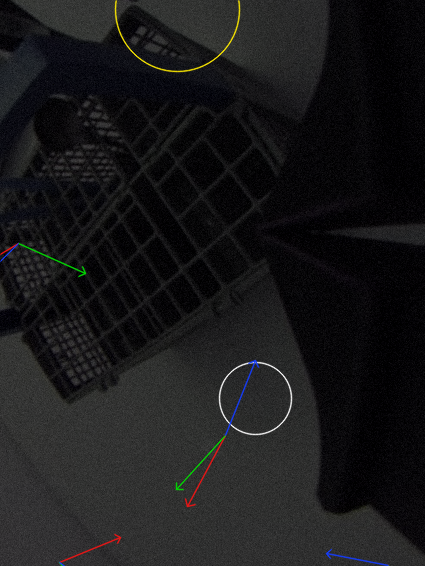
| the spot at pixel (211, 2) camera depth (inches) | 10.1 |
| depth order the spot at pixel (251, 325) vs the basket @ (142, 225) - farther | spot at pixel (251, 325) |
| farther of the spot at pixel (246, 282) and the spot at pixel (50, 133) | spot at pixel (50, 133) |
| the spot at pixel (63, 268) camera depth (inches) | 8.8 |
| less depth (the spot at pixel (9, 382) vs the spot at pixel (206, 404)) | spot at pixel (206, 404) |
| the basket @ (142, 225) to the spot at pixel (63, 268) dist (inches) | 2.4 |
